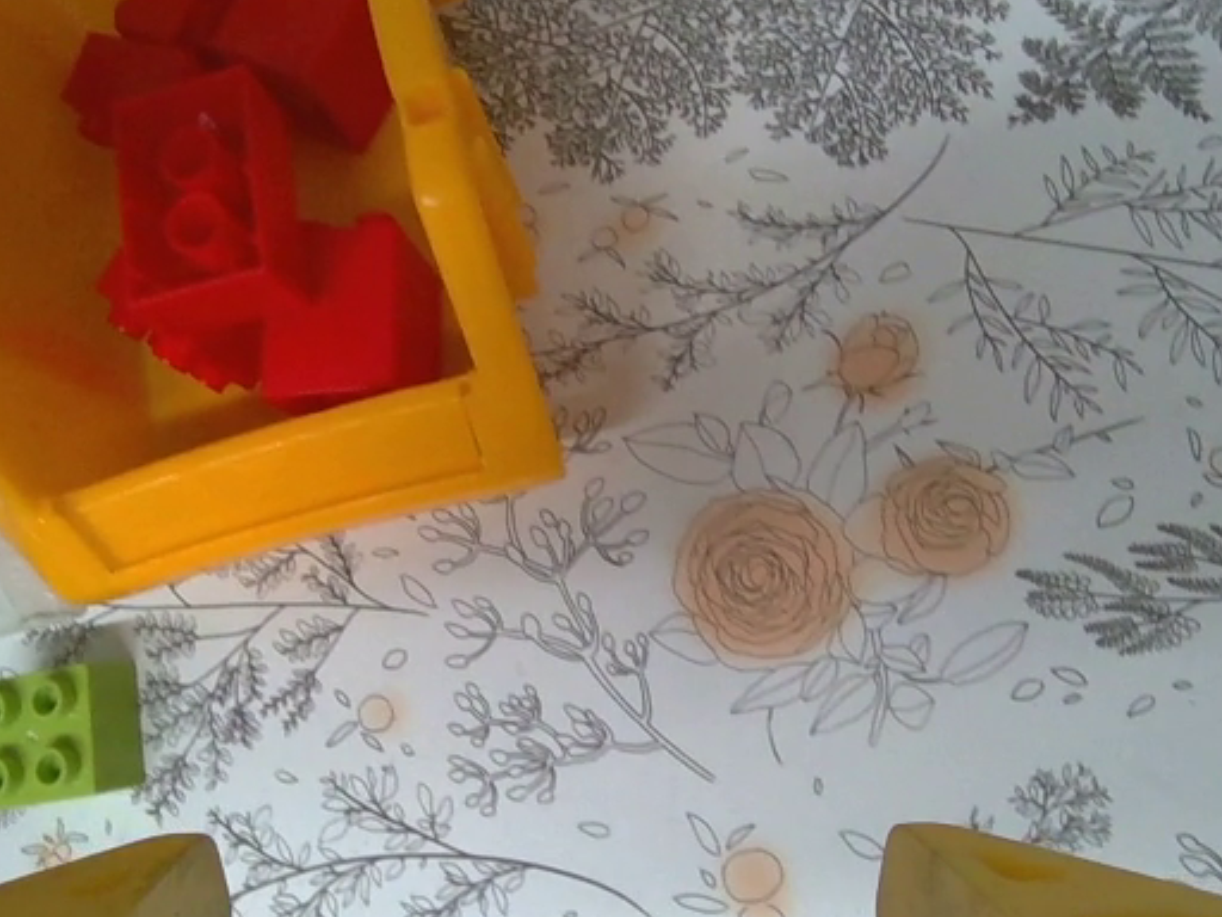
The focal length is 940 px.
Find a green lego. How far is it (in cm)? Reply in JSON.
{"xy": [60, 731], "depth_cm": 22.3}
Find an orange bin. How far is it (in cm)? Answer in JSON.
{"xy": [130, 481], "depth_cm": 19.7}
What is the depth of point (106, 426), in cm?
22.6
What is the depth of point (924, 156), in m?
0.217
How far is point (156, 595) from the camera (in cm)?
24.4
